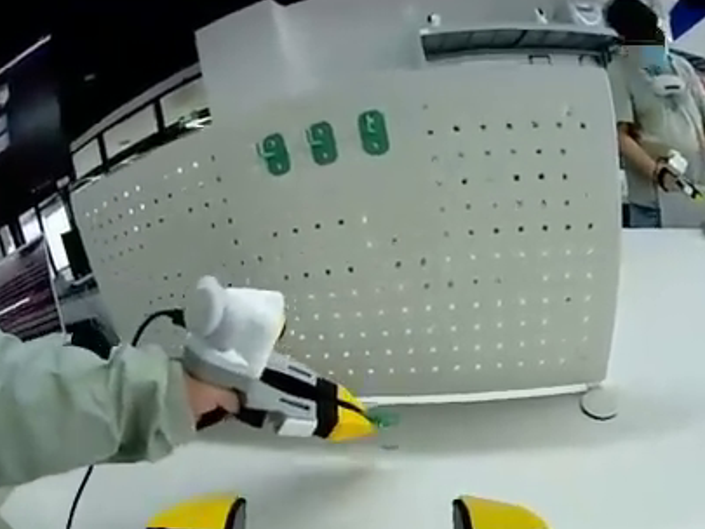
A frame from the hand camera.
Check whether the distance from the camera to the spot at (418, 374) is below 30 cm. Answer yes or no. No.
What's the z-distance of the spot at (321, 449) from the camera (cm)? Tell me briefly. Approximately 37.3 cm.
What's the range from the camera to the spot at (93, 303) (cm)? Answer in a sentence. It's about 217.0 cm away.
